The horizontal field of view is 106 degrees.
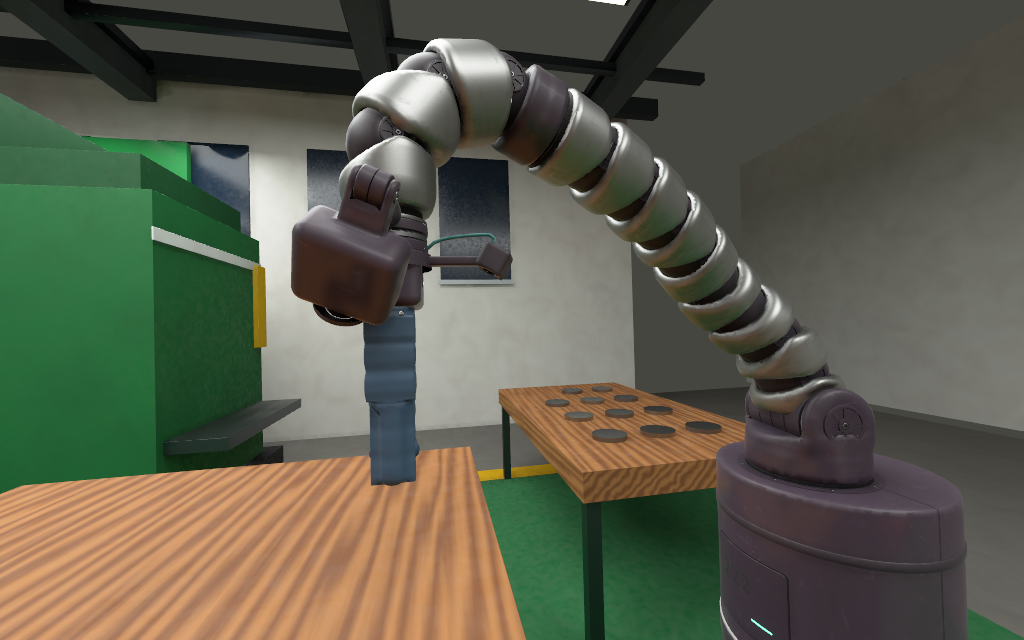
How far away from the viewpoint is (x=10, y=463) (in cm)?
212.7

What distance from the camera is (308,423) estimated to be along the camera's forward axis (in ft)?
15.703

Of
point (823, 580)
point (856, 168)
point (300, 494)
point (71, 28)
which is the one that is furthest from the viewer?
point (856, 168)

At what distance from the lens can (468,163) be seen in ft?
17.077

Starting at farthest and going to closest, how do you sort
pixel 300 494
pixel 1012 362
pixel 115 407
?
pixel 1012 362
pixel 115 407
pixel 300 494

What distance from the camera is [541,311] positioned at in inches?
212.20

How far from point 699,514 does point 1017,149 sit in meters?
5.692

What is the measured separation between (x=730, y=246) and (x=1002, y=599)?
277.3 centimetres

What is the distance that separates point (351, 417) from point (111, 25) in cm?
466.5

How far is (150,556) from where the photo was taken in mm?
784

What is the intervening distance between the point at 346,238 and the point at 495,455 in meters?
4.041

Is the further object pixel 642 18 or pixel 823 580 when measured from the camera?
pixel 642 18

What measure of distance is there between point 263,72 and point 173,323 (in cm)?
375.1

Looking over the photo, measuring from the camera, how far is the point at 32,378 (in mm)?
2152

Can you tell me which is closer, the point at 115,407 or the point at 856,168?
the point at 115,407

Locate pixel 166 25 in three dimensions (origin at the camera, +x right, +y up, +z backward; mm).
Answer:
(-3198, 2726, -3589)

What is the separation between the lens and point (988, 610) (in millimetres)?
1753

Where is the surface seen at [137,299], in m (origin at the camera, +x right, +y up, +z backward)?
(-2.178, 0.119, -2.255)

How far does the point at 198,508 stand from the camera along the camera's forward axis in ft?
3.255

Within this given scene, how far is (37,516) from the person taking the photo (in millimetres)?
971

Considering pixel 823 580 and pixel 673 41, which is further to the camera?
pixel 673 41

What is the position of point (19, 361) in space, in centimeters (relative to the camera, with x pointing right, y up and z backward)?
(-272.1, -22.9, -214.2)

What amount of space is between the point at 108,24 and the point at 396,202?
5.909 meters
